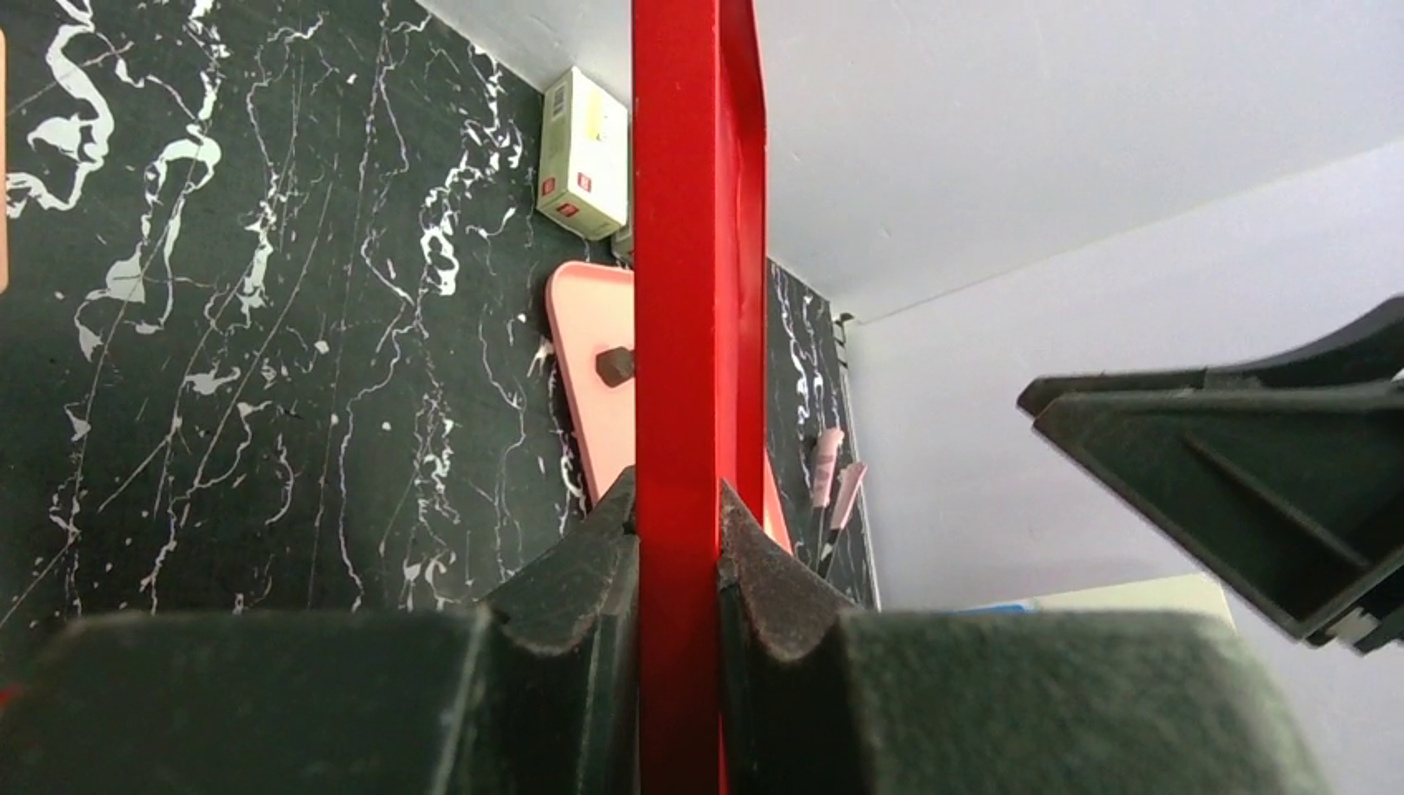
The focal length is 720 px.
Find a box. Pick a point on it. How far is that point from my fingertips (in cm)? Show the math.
Where the fingertips would meet: at (677, 490), depth ≈ 14.9 cm
Box: at (581, 178), depth ≈ 49.0 cm
Ahead = object depth - fingertip depth = 49.0 - 14.9 = 34.1 cm
Right of the fingertips ≈ -7.1 cm
Down from the fingertips ≈ -17.3 cm
Total distance = √(ahead² + right² + down²) = √(34.1² + (-7.1)² + (-17.3)²) = 38.9 cm
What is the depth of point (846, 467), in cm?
77.7
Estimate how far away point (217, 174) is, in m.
0.326
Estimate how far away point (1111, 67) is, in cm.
56.2
